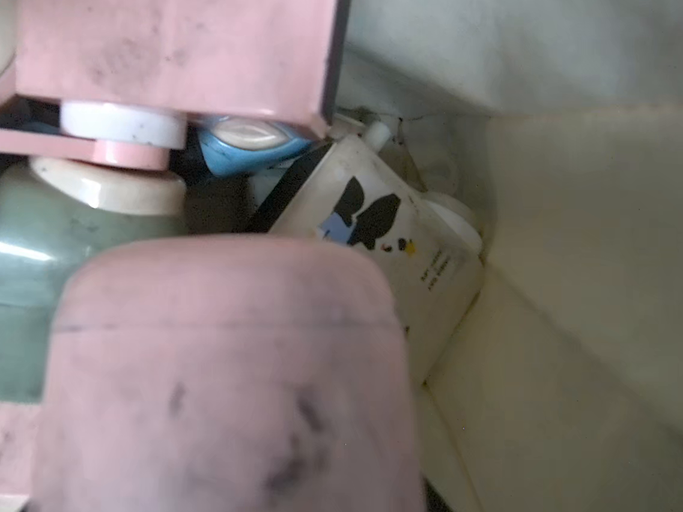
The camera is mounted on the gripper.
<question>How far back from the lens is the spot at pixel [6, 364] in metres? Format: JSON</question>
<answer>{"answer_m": 0.087}</answer>
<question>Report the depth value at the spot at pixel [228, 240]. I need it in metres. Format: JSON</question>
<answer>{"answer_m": 0.071}</answer>
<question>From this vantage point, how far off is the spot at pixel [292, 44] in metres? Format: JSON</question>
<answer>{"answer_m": 0.085}</answer>
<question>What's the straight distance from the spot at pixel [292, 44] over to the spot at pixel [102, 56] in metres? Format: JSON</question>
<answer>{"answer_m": 0.044}</answer>
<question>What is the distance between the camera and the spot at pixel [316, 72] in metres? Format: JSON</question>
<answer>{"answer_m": 0.087}</answer>
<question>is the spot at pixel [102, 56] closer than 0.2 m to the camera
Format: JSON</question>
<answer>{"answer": true}</answer>
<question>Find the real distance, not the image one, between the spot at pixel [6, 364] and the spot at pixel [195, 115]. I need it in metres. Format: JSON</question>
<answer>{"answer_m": 0.076}</answer>
